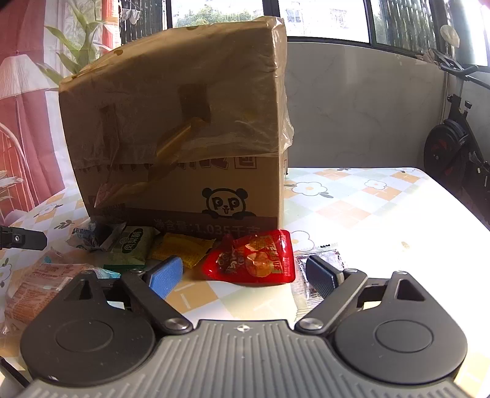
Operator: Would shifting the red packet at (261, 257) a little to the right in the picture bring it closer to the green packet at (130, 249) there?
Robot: no
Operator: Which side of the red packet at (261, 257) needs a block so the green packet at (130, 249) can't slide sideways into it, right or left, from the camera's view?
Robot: left
